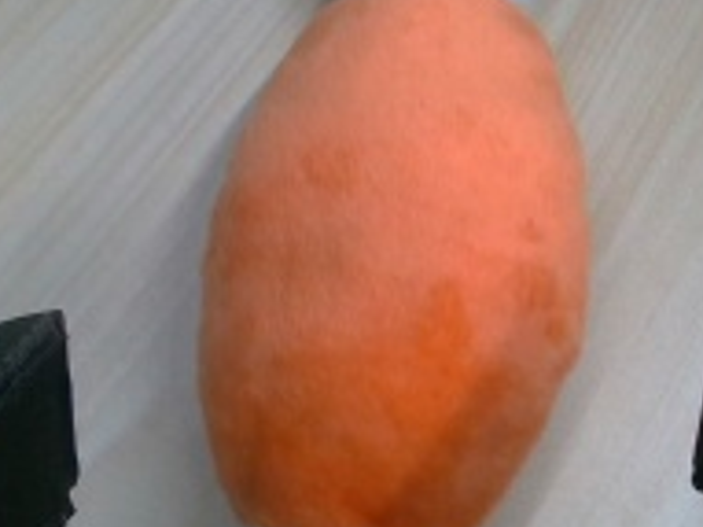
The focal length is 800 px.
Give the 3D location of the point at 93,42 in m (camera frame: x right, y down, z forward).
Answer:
(-0.068, -0.058, 0.212)

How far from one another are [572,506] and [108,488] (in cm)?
10.1

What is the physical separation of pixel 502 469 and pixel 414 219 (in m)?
0.047

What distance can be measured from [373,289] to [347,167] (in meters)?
0.024

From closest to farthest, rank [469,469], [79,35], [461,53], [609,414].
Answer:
[469,469] < [461,53] < [609,414] < [79,35]

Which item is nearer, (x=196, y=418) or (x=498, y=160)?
(x=498, y=160)

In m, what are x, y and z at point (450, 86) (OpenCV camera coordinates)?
(0.019, -0.034, 0.156)

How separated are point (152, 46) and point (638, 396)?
0.491 ft

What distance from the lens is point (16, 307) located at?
0.604ft

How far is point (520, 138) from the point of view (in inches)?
6.04

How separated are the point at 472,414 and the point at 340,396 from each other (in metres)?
0.023

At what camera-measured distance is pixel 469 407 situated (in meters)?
0.136

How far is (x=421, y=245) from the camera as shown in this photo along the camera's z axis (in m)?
0.140

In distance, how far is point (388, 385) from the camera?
0.133 meters

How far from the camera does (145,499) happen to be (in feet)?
0.557

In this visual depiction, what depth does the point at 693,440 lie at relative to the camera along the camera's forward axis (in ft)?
0.592

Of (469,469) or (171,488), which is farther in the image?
(171,488)

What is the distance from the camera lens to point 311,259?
0.141 m

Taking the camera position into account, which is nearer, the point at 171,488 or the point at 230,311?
the point at 230,311

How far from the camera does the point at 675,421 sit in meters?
0.182

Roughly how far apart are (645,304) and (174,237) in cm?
11.3

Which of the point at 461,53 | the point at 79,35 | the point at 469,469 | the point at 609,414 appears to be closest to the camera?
the point at 469,469

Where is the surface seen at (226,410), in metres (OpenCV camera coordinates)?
(-0.023, 0.026, 0.141)
